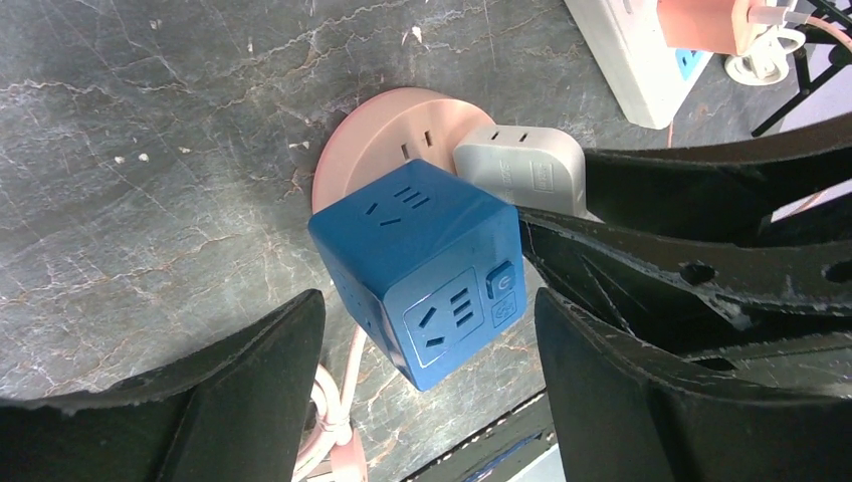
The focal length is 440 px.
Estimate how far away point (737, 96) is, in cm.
44.2
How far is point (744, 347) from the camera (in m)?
0.126
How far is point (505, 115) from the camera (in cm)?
25.4
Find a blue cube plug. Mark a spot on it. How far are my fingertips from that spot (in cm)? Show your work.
Where the fingertips would meet: pixel (427, 297), depth ≈ 14.9 cm
Blue cube plug: pixel (418, 236), depth ≈ 14.1 cm
Ahead = object depth − fingertip depth = 14.1 − 14.9 = -0.8 cm
Right of the fingertips ≈ -0.3 cm
Down from the fingertips ≈ -2.1 cm
Total distance = √(ahead² + right² + down²) = √((-0.8)² + (-0.3)² + (-2.1)²) = 2.3 cm
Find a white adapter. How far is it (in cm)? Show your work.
Location: (521, 163)
Edge pixels: (453, 151), (585, 176)
Size in the image = √((585 − 453)² + (176 − 151)²) = 134 px
Actual size ≈ 5.8 cm
Distance from the camera = focal length × actual size ÷ size in the image = 440 × 5.8 ÷ 134 = 19.0 cm
